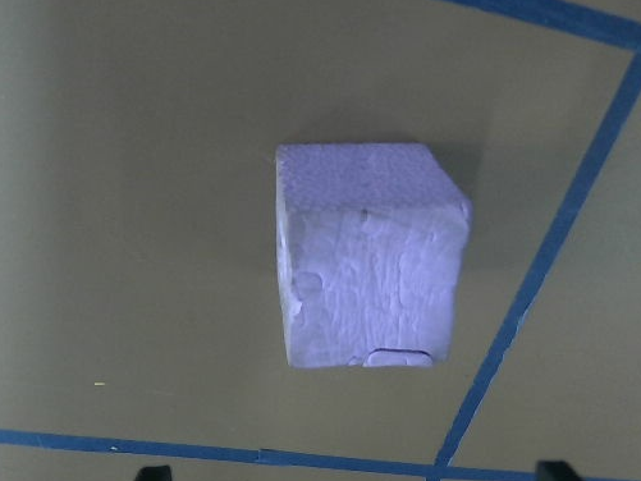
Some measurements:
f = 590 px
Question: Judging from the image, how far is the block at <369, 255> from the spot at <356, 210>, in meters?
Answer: Roughly 0.016 m.

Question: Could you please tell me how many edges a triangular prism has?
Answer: A triangular prism has nine edges.

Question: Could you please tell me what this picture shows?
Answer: It shows a pale, purplish-white block on a flat grey-brown surface marked with strips of blue tape.

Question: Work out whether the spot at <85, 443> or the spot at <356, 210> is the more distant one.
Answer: The farther one is the spot at <85, 443>.

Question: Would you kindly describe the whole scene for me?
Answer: A single light lavender block with a rough, creased front rests on a plain grey-brown surface. Strips of blue tape run along the bottom, down the right side and across the top right corner. Small dark shapes, probably parts of a gripper, poke in at the bottom edge.

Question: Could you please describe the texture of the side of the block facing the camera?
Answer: Uneven, with creases and dents

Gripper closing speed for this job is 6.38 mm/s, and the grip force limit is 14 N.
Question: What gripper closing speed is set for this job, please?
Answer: 6.38 mm/s

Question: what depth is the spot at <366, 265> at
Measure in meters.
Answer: Its depth is about 0.186 m.

